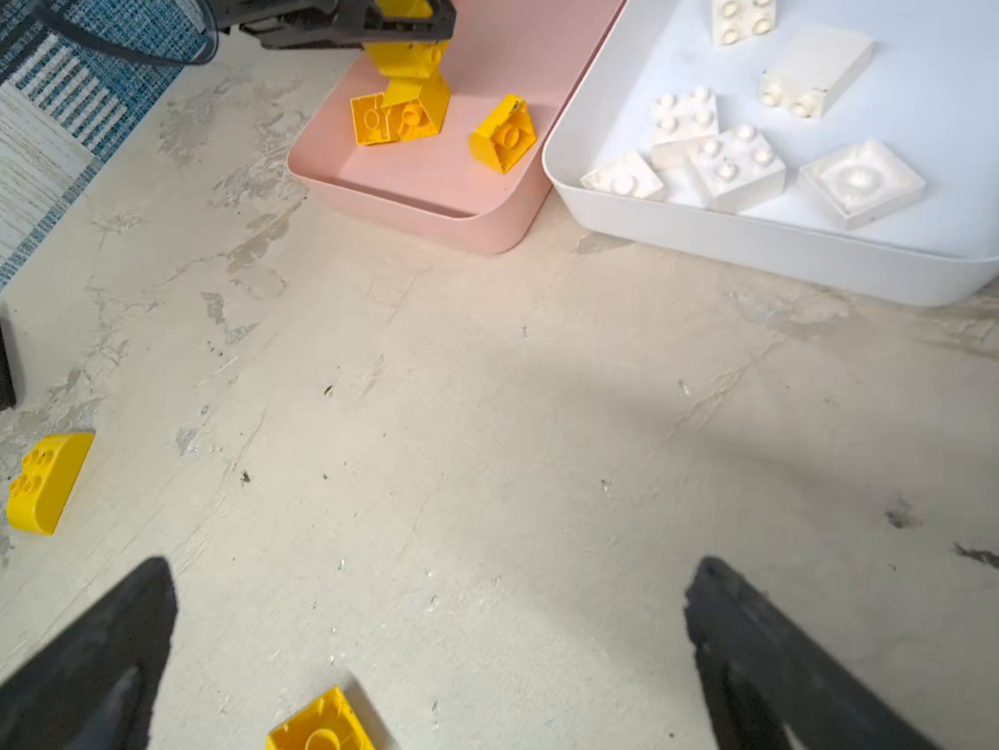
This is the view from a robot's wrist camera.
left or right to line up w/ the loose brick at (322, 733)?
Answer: left
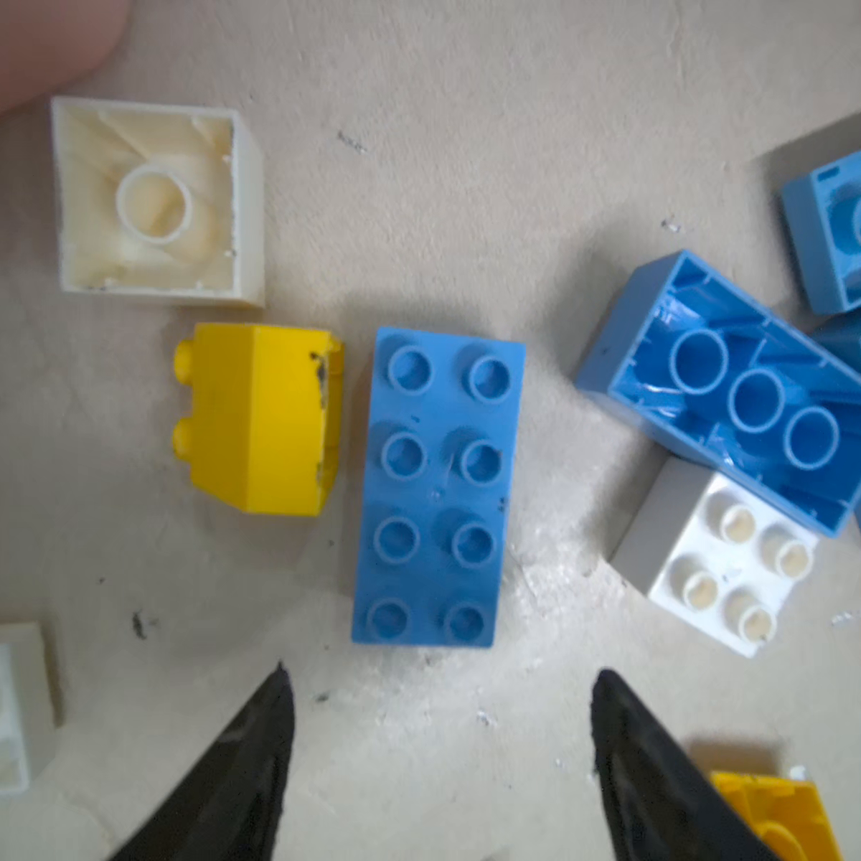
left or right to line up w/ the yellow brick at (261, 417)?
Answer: left
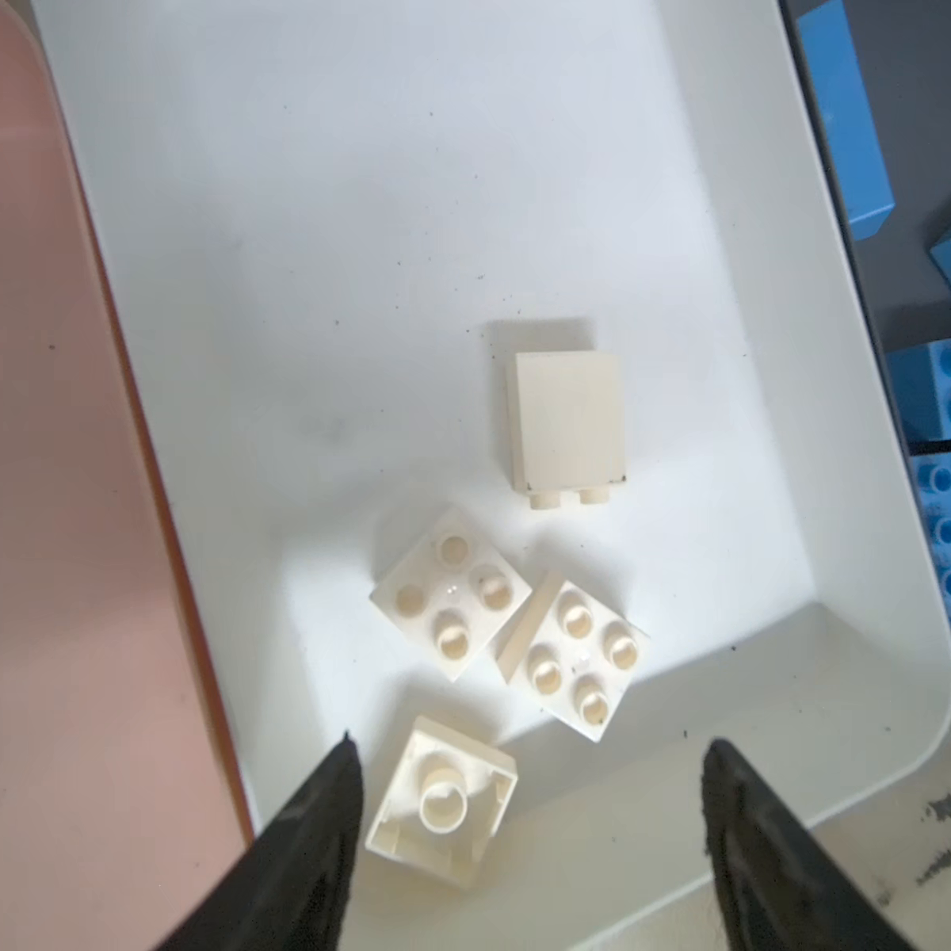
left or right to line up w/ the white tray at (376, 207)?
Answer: left
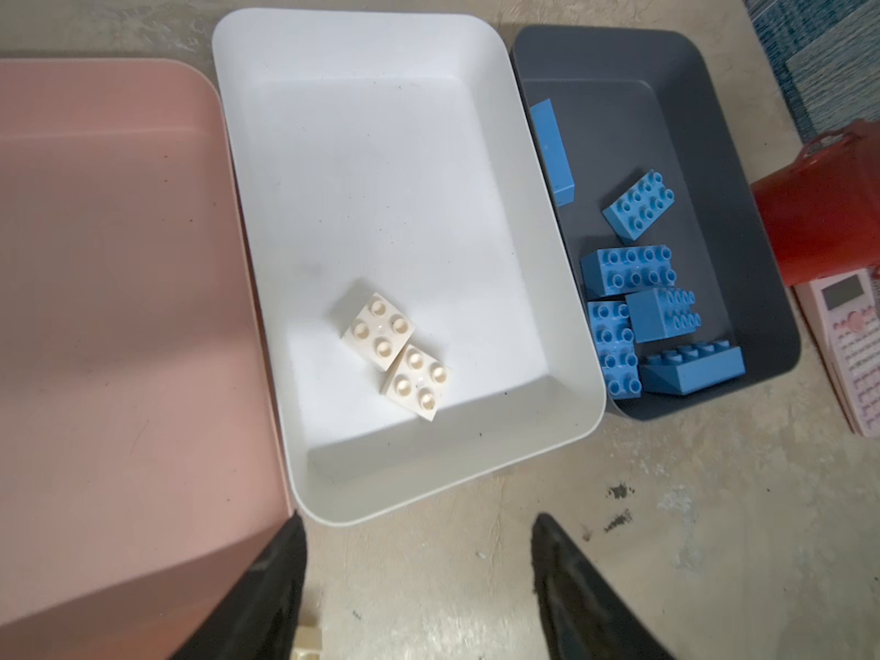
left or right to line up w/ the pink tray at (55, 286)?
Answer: left
